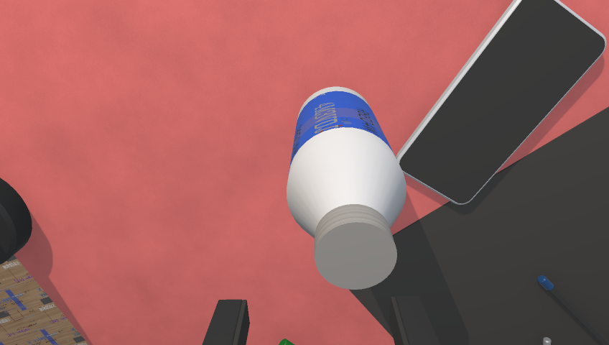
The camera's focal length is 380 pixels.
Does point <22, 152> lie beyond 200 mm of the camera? Yes.
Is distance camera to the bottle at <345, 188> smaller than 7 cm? No.
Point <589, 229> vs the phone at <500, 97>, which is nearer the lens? phone at <500, 97>
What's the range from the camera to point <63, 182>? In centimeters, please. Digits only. 31.2
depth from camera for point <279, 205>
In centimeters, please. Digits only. 31.6
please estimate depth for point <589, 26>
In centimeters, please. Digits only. 24.4
